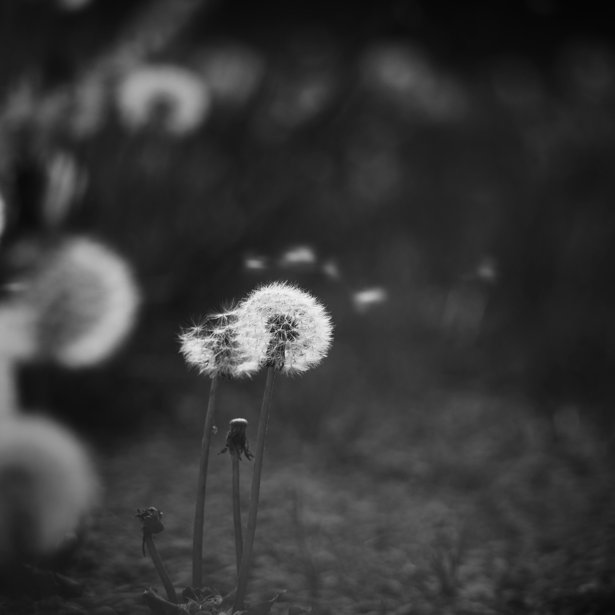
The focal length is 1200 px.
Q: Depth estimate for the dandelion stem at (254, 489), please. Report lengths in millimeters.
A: Approximately 575 mm
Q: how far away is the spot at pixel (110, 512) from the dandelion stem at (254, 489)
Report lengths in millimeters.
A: Approximately 222 mm
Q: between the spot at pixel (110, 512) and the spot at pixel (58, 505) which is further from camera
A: The spot at pixel (110, 512)
